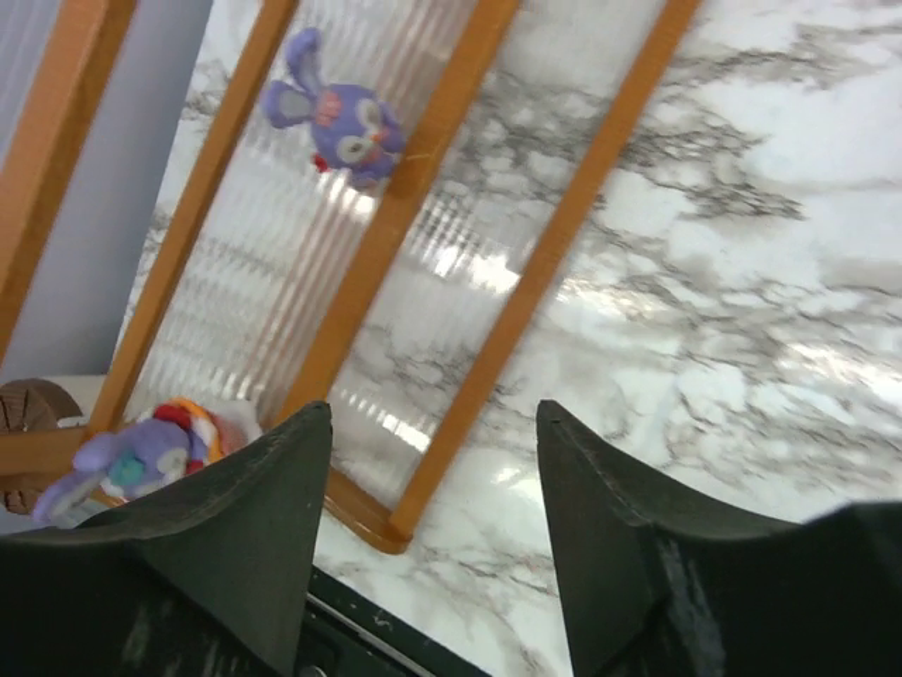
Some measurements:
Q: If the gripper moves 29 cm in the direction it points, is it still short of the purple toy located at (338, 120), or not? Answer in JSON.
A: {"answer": false}
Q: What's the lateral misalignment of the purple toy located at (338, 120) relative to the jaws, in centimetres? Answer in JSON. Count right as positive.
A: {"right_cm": -4.2}
